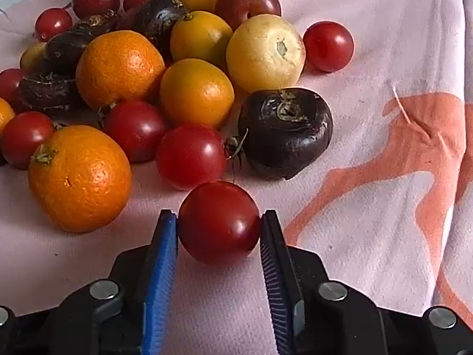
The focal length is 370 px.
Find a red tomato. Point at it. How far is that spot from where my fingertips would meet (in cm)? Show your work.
Where the fingertips would meet: pixel (223, 230), depth ≈ 12.9 cm
Red tomato: pixel (328, 43), depth ≈ 18.7 cm
Forward = object depth − fingertip depth = 18.7 − 12.9 = 5.8 cm
Right of the fingertips ≈ 5.6 cm
Down from the fingertips ≈ -8.2 cm
Total distance = √(forward² + right² + down²) = √(5.8² + 5.6² + (-8.2)²) = 11.5 cm
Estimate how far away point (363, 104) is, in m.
0.183
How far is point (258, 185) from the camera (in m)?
0.159
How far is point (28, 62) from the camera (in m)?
0.220
